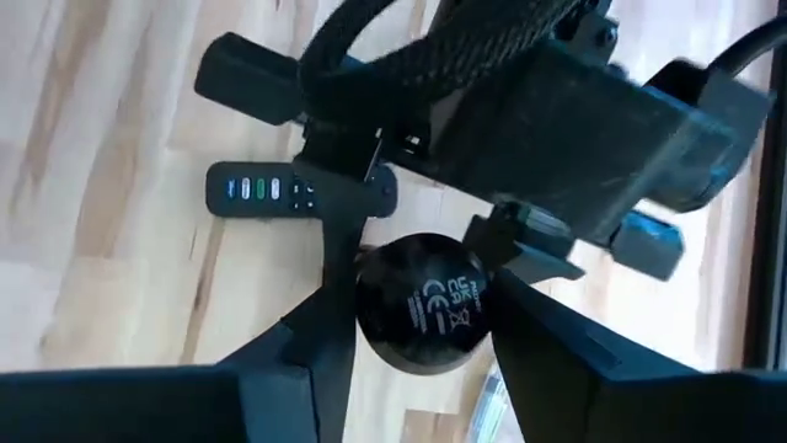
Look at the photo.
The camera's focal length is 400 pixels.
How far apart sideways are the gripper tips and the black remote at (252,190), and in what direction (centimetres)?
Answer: 10.7 centimetres to the left
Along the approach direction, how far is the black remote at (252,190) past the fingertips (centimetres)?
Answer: 16.3 centimetres
